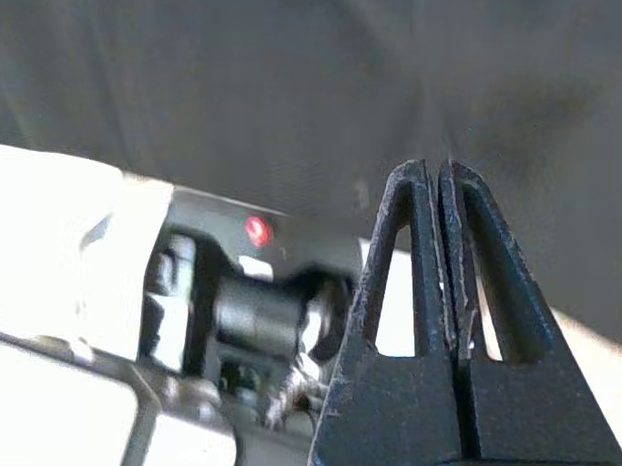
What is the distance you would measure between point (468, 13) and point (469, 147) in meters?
0.055

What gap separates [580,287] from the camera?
0.233 metres

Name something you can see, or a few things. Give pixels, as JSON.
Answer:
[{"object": "dark garment", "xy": [309, 58]}]

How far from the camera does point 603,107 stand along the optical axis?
206 millimetres

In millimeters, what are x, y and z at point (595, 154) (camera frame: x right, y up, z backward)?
(110, 30, -214)

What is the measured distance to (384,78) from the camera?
0.263 m

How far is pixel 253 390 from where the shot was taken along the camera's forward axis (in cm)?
84.5

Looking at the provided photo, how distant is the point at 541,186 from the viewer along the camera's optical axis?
0.765ft

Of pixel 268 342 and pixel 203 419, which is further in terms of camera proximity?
pixel 268 342

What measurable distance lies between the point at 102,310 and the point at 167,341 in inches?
4.20

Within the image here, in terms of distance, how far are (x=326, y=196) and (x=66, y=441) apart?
21.9cm

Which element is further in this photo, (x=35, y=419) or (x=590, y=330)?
(x=35, y=419)

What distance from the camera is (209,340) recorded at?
2.855 feet

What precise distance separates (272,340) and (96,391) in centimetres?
42.5

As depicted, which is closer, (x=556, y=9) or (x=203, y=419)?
(x=556, y=9)

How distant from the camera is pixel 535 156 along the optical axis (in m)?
0.230

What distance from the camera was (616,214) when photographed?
215 millimetres

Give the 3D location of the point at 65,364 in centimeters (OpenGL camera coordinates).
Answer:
(-16.2, -8.7, -42.0)
